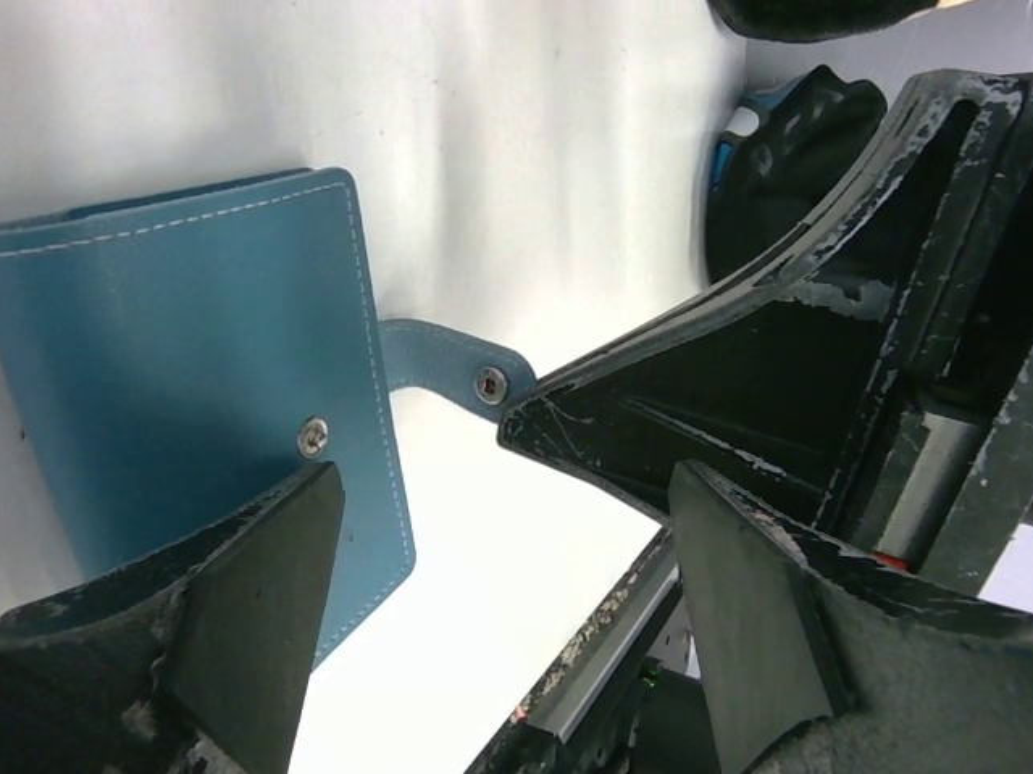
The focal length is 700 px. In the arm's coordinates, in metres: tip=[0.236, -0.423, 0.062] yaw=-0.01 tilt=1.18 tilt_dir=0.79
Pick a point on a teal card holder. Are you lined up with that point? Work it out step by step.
Teal card holder: at (204, 362)
Where the gripper would land if lowered straight down: (370, 455)
Gap right in the picture ~ -0.045 m
Gap up in the picture ~ 0.028 m
Picture right, in the arm's axes = (cos(yaw), sin(yaw)) = (cos(-0.01), sin(-0.01)) = (1.000, -0.010)
Picture up, in the arm's axes = (-sin(yaw), cos(yaw)) = (0.010, 1.000)
Move = gap right * picture right + gap up * picture up = -0.045 * (1.000, -0.010) + 0.028 * (0.010, 1.000) = (-0.045, 0.028) m
New position = tip + move = (0.236, -0.423) + (-0.045, 0.028) = (0.191, -0.395) m
Length of the move = sqrt((-0.045)**2 + 0.028**2) = 0.053 m
Lined up (within 0.02 m)? 0.053 >= 0.02, so no
